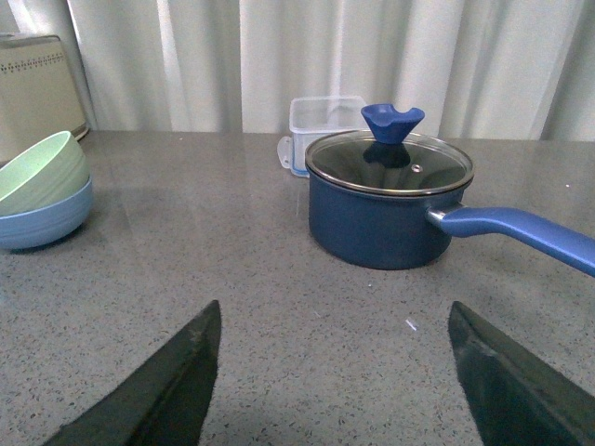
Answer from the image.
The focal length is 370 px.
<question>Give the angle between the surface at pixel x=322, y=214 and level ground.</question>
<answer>87°</answer>
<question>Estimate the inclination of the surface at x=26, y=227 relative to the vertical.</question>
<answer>19°</answer>
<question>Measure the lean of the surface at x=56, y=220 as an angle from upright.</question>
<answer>18°</answer>
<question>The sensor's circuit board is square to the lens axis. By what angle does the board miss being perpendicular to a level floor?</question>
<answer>30°</answer>
